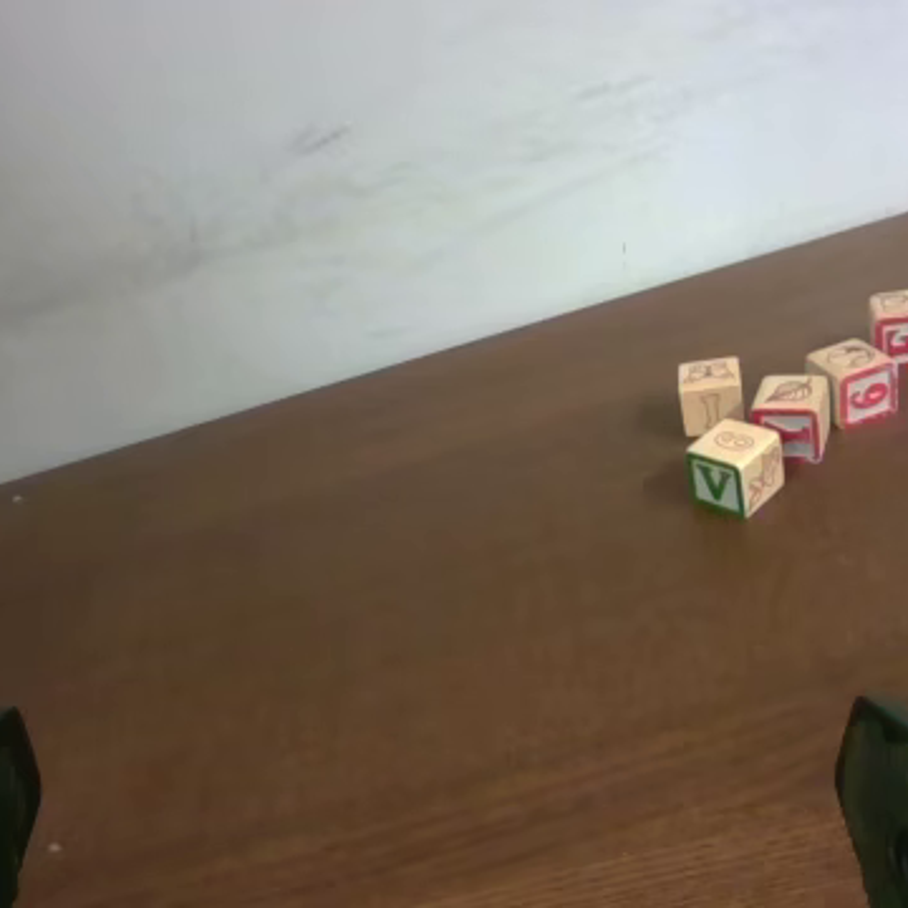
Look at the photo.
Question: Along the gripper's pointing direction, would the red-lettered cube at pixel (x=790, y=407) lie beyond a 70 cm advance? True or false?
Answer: false

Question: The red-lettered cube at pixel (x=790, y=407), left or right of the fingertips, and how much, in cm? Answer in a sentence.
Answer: The lateral offset of the red-lettered cube at pixel (x=790, y=407) from the gripper fingertips is 15.9 cm to the right.

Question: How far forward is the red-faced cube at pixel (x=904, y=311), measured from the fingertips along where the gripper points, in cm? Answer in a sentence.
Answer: The gripper's remaining advance to be level with the red-faced cube at pixel (x=904, y=311) is 33.7 cm.

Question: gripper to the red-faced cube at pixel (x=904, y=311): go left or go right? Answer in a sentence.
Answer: Relative to the gripper, the red-faced cube at pixel (x=904, y=311) is on the right.

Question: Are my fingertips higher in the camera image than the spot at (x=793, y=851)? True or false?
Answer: True.

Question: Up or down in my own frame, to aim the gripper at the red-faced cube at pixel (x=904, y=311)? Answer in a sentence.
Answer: In the gripper frame, the vertical direction toward the red-faced cube at pixel (x=904, y=311) is down.

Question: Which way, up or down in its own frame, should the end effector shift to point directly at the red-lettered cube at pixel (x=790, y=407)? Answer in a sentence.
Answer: For pointing at the red-lettered cube at pixel (x=790, y=407), the required vertical shift in the end effector's frame is down.

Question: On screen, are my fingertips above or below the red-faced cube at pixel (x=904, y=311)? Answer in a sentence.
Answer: The fingertips appear below the red-faced cube at pixel (x=904, y=311) in the frame.

